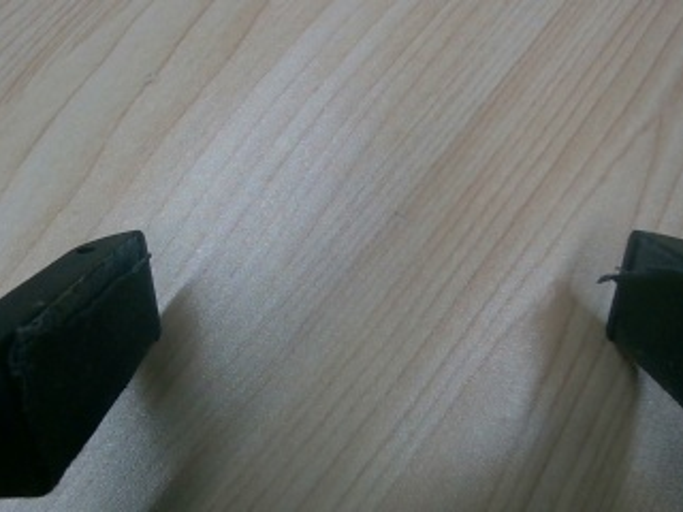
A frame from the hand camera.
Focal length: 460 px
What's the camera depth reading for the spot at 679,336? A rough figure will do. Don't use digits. seven centimetres
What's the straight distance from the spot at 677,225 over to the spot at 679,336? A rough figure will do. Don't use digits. five centimetres
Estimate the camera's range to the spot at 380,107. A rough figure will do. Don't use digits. twelve centimetres
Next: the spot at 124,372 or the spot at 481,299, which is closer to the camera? the spot at 124,372
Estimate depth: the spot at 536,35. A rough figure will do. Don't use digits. thirteen centimetres
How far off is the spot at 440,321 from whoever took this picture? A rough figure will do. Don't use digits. ten centimetres
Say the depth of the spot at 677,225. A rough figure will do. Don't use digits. ten centimetres
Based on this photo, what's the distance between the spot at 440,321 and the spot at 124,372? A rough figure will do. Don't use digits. six centimetres
